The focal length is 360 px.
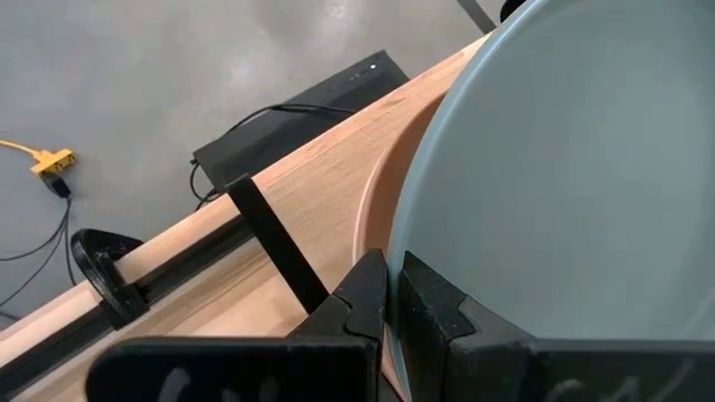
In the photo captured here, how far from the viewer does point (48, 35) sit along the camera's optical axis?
1.172m

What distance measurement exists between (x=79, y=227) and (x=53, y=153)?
0.798 feet

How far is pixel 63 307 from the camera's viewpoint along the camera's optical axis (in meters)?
0.271

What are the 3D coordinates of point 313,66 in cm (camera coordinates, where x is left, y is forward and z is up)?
(16.6, 129.7, 49.6)

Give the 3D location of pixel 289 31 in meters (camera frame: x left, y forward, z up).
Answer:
(0.254, 1.312, 0.629)

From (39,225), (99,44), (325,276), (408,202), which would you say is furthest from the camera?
(99,44)

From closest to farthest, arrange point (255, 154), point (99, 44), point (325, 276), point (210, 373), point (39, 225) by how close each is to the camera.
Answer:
point (210, 373) < point (325, 276) < point (255, 154) < point (39, 225) < point (99, 44)

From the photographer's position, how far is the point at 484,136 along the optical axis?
4.43 inches

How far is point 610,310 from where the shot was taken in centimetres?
15.1

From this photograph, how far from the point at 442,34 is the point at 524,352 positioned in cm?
156.3

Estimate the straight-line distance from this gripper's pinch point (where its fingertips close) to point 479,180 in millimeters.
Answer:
40

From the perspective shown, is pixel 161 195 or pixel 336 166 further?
pixel 161 195

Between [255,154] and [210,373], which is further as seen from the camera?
[255,154]

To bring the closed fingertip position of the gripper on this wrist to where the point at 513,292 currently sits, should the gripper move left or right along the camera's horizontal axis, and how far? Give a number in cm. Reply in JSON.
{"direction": "right", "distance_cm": 4.6}

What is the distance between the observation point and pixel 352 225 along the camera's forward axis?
178 mm

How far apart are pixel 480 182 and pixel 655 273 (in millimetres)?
101

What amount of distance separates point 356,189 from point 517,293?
8.7cm

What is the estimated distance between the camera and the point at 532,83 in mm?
113

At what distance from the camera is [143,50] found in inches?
47.66

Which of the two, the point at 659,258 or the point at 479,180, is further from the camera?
the point at 659,258

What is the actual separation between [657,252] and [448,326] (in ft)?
0.465

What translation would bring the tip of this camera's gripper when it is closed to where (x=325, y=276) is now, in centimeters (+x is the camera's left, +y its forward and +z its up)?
(2.6, 6.1, -1.5)

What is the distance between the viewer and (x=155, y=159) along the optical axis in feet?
3.739

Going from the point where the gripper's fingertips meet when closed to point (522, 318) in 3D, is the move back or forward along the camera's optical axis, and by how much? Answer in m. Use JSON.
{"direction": "forward", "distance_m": 0.025}

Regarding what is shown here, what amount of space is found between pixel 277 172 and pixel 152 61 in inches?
51.41

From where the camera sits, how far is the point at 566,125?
12.3 cm

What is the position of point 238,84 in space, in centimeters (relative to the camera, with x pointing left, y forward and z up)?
(41.6, 123.8, 41.2)
